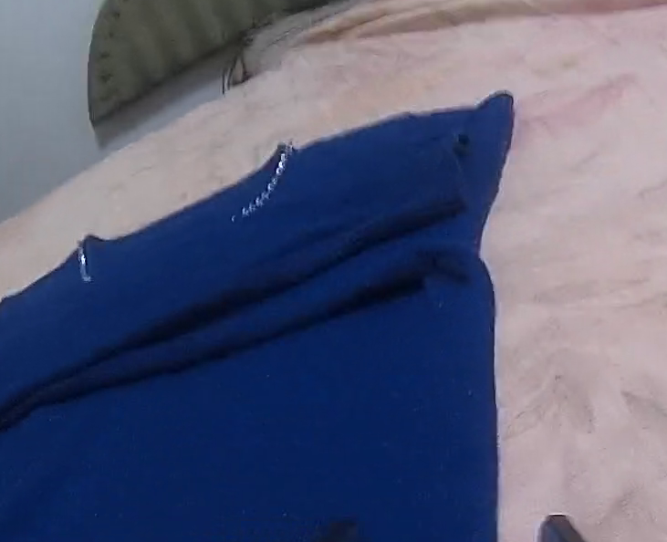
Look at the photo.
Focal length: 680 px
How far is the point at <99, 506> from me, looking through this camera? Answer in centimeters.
Roughly 23.9 centimeters.
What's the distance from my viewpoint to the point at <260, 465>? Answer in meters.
Roughly 0.215 meters.
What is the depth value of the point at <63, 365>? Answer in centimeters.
Roughly 33.4 centimeters.
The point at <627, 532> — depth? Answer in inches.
Roughly 5.3 inches.
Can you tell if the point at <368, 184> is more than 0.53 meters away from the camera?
No.
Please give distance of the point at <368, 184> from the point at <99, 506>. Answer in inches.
Roughly 7.8 inches.
